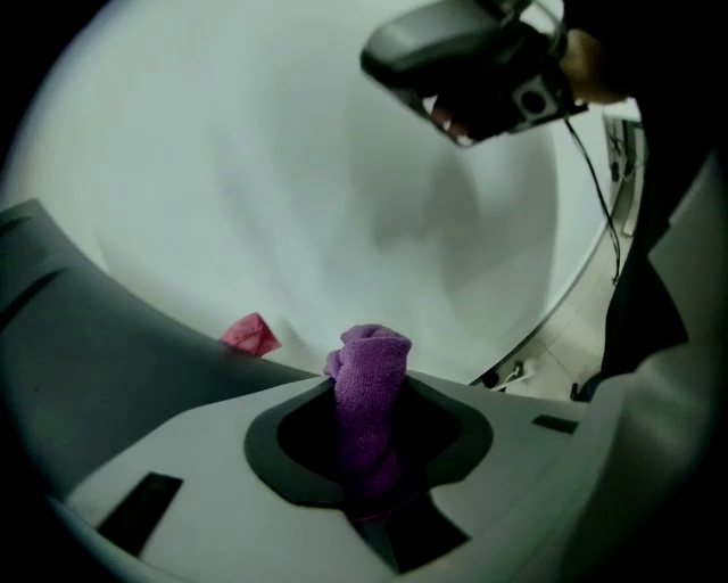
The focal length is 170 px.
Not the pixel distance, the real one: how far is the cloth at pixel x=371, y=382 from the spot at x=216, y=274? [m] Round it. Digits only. 0.30
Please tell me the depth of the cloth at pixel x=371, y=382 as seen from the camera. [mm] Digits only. 76
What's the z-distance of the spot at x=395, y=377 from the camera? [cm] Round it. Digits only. 8
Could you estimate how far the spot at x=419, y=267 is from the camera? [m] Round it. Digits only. 0.30
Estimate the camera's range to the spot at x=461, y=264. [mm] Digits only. 321
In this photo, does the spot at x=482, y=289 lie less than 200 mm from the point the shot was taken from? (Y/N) N
